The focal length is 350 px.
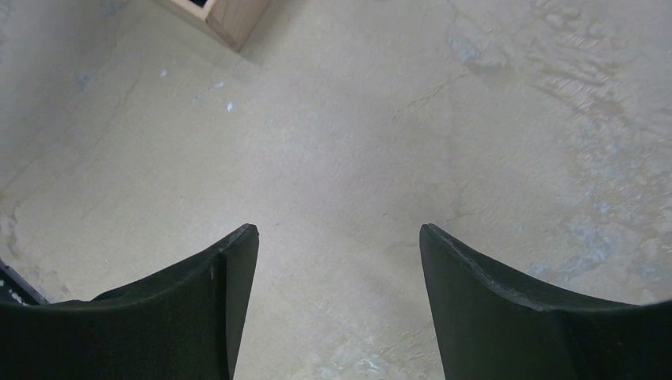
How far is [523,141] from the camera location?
0.769 ft

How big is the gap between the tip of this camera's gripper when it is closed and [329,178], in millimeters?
113

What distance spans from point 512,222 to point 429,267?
0.127 metres

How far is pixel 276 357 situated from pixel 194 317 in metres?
0.196

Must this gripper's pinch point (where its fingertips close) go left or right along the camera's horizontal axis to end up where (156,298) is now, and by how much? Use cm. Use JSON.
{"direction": "left", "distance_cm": 3.7}

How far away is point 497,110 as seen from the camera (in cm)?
23.9

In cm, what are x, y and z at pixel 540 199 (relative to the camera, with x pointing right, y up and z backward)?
(13.3, -0.3, -23.0)

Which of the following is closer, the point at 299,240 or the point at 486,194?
the point at 486,194

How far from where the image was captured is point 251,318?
26.4 centimetres

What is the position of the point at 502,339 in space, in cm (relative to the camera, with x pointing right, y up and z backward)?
(3.5, -3.1, -7.4)

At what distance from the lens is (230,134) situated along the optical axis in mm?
277

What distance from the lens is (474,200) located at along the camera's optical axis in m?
0.238

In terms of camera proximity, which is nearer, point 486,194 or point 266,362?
point 486,194

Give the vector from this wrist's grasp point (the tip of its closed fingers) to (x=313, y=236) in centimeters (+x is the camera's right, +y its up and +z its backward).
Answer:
(-2.0, -1.5, -10.9)

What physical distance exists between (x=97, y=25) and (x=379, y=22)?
0.844ft

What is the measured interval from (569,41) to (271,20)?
220mm

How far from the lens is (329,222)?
257mm

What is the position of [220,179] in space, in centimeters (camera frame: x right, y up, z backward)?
(-9.8, 1.3, -27.6)

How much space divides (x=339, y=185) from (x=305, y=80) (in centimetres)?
8.7

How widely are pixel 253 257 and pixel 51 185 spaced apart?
28.5 cm

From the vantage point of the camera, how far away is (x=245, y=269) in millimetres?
130

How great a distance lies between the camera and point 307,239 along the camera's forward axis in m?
0.259

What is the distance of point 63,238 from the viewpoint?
302mm

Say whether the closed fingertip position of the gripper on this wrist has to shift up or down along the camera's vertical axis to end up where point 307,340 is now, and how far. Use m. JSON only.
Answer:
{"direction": "down", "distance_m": 0.092}

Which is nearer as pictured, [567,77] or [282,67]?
[567,77]
